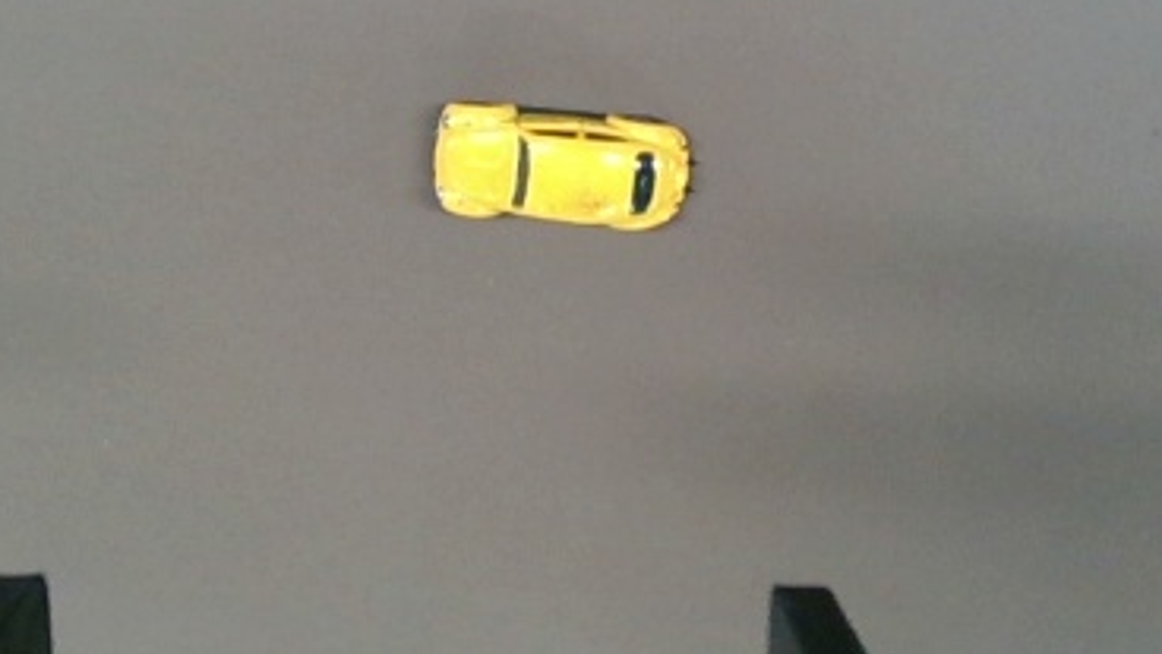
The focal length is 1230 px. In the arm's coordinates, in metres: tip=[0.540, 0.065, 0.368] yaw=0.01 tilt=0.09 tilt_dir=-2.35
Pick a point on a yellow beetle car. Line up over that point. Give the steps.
Yellow beetle car: pixel (538, 162)
Where the gripper would land: (517, 165)
Error right in the picture: about 0.008 m
Error up in the picture: about 0.001 m
Picture right, in the arm's axes = (cos(yaw), sin(yaw)) = (cos(0.01), sin(0.01)) = (1.000, 0.010)
Picture up, in the arm's axes = (-sin(yaw), cos(yaw)) = (-0.010, 1.000)
Move = error right * picture right + error up * picture up = 0.008 * (1.000, 0.010) + 0.001 * (-0.010, 1.000) = (0.008, 0.001) m
Target = tip + move = (0.540, 0.065) + (0.008, 0.001) = (0.548, 0.066) m
Length of the move = sqrt(0.008^2 + 0.001^2) = 0.008 m
Already lined up (within 0.02 m)? 0.008 < 0.02, so yes
